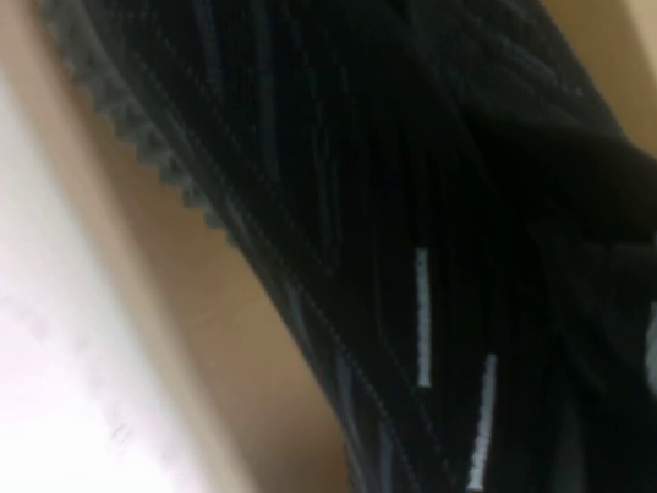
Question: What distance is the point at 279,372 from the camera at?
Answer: 35.1 cm

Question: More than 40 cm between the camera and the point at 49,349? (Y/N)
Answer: N

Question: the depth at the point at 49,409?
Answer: 31.7 cm

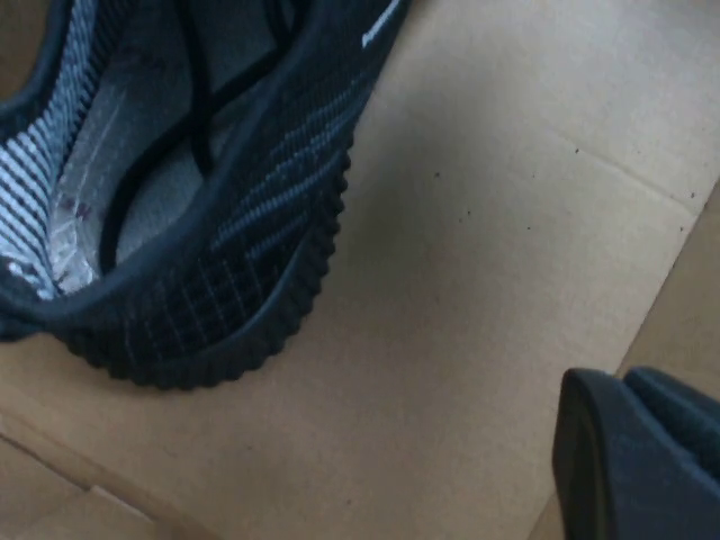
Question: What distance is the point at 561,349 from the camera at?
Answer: 20.6 cm

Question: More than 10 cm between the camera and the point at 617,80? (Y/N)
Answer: Y

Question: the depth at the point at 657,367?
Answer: 20.7 cm

